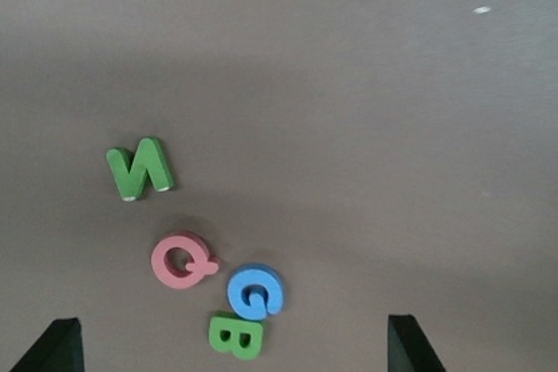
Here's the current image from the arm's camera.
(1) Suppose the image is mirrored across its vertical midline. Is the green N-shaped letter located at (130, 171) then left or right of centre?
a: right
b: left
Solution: a
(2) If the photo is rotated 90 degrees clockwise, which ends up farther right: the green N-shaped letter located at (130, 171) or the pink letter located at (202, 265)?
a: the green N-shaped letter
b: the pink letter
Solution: a
